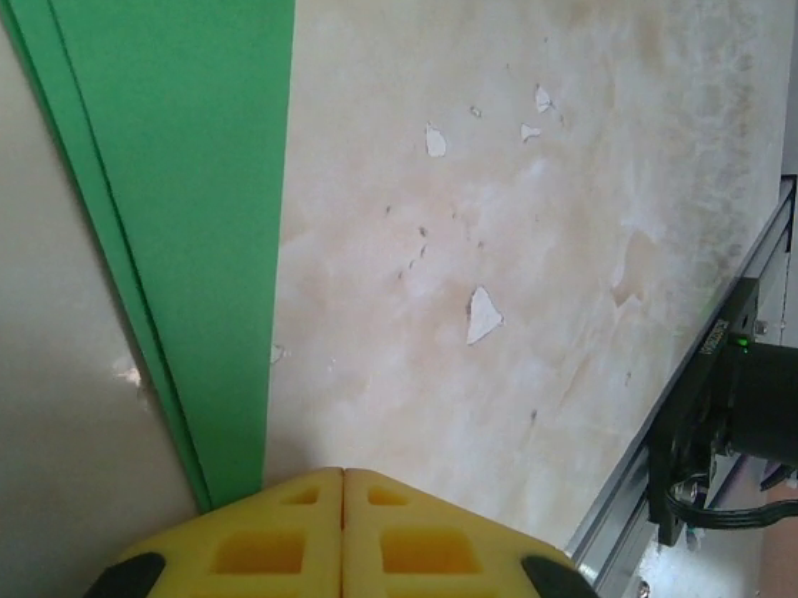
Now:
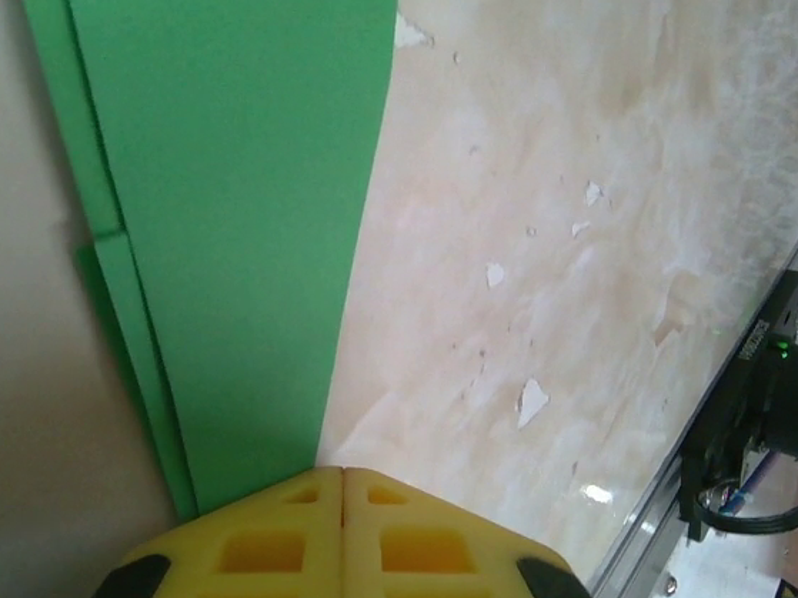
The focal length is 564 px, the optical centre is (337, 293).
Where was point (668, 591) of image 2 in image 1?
[641, 597]
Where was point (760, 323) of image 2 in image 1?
[719, 322]
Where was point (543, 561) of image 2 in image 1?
on the gripper
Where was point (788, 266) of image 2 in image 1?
[743, 273]
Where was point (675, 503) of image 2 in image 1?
[644, 501]
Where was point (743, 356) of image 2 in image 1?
[704, 351]
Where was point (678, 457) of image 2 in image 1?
[644, 448]
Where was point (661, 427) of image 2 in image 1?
[625, 404]
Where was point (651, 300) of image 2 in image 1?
[609, 250]
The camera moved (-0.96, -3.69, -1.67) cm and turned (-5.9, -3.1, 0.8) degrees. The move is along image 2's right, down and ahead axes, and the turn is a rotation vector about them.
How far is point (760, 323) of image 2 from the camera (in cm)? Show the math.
Same point in image 1: (719, 322)
Lens distortion: small
Without the rotation = (719, 322) rotated by (5.9, 3.1, -0.8) degrees = (765, 258)
Parallax in y = 258 − 323 = -65 px
Pixels from centre = 258 − 293 = -35 px
Depth = (focal length × move down − pixels from centre × move ahead) ÷ parallax = (564 × (-3.69) − (-35) × (-1.67)) ÷ (-65) = (-2081.16 − 58.45) ÷ (-65) = -2139.61 ÷ (-65) = 32.9 cm
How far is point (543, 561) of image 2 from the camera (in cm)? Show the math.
Same point in image 1: it moves with the camera, so can't triangulate
Depth ≈ 6.3 cm
